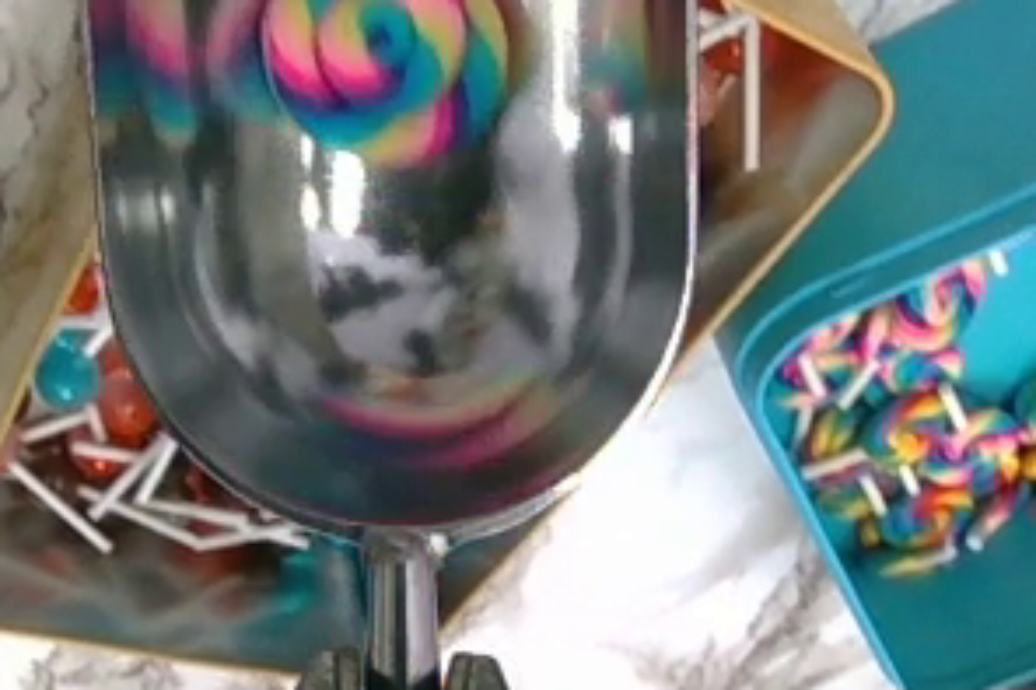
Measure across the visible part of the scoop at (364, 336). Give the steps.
Real span ≈ 5.3 cm
Endpoints: (124, 336), (677, 336)
Span in the image = 677 - 124 = 553 px
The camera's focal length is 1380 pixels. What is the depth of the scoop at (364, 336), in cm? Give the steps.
Depth = focal length × real span / span in the image = 1380 × 5.3 / 553 = 13.2 cm
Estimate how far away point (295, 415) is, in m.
0.132
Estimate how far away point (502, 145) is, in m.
0.126
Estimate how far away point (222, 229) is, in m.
0.128
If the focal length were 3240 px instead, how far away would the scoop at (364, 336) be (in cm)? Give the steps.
Depth = focal length × real span / span in the image = 3240 × 5.3 / 553 = 31.1 cm
